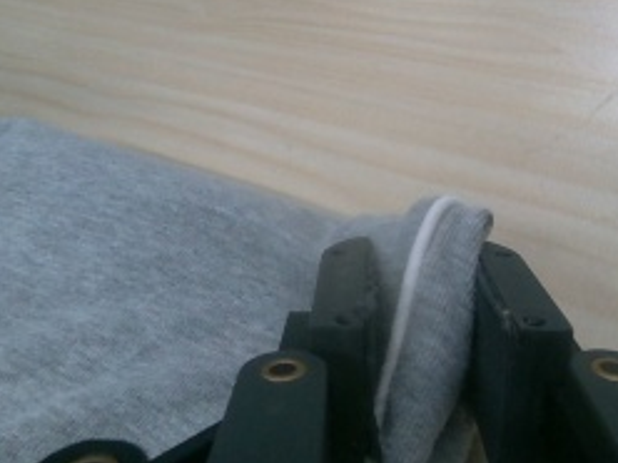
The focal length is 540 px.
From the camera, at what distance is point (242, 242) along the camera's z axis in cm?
12.2

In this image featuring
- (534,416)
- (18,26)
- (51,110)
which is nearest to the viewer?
(534,416)

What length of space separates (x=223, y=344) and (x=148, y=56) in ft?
0.576

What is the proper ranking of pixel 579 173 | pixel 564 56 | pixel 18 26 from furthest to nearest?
pixel 18 26
pixel 564 56
pixel 579 173

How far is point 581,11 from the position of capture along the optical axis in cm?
17.0

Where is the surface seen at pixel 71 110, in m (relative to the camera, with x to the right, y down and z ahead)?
(-0.096, -0.049, 0.234)

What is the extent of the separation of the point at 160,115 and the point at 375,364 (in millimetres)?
159

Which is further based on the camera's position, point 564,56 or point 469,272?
point 564,56

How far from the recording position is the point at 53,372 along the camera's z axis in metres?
0.102

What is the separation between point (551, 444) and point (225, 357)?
56 mm

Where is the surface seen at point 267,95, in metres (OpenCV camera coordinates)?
(-0.014, -0.048, 0.197)

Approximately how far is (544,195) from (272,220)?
0.229 ft

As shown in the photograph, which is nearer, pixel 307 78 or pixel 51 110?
pixel 307 78

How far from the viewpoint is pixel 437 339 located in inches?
3.29

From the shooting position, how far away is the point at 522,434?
0.072 m

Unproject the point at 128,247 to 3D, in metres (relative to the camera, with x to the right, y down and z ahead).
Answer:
(-0.040, 0.004, 0.126)

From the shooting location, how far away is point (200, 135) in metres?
0.197

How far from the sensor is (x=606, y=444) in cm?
5.3

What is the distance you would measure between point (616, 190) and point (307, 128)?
96 mm

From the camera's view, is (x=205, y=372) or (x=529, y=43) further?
(x=529, y=43)

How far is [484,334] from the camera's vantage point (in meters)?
0.081

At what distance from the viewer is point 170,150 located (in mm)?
197

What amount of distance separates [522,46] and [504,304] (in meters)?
0.125
